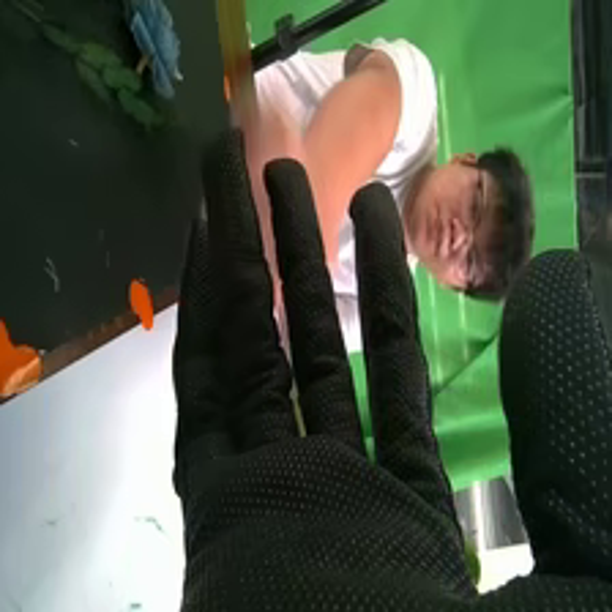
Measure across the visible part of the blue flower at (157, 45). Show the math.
Real size ≈ 2.3 cm
Opposite edges: (142, 51), (175, 40)
Apparent size = √((175 - 142)² + (51 - 40)²) = 35 px
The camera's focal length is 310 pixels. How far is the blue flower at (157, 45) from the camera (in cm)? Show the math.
Depth = focal length × real size / apparent size = 310 × 2.3 / 35 = 20.4 cm
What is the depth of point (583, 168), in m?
2.445
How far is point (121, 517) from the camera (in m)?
0.177
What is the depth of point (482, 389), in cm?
148.5
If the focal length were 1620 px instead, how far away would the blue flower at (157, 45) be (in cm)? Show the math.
Depth = focal length × real size / apparent size = 1620 × 2.3 / 35 = 106.5 cm
